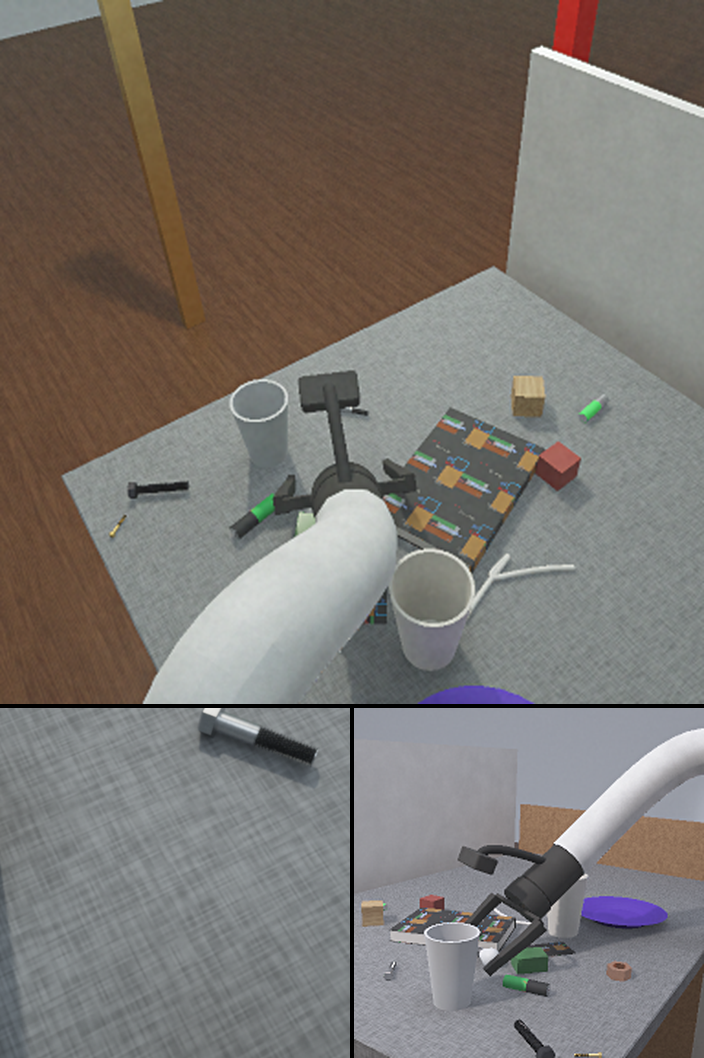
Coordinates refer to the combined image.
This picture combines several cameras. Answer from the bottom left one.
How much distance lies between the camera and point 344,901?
16.5 centimetres

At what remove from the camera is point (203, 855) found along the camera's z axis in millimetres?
171

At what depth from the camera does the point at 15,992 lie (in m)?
0.153

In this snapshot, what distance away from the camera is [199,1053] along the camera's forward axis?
0.147 meters

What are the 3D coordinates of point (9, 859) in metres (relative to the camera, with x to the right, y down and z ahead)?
(-0.057, -0.008, 0.170)

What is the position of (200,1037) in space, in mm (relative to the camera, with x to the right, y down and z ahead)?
(8, 46, 149)

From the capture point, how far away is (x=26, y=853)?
0.171 meters

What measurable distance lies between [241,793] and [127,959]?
73 millimetres

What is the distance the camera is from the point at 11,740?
0.188m

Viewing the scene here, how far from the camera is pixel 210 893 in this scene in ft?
0.544

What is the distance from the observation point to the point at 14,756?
18.5cm

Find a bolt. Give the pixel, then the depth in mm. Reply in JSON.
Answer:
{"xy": [250, 733], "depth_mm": 179}
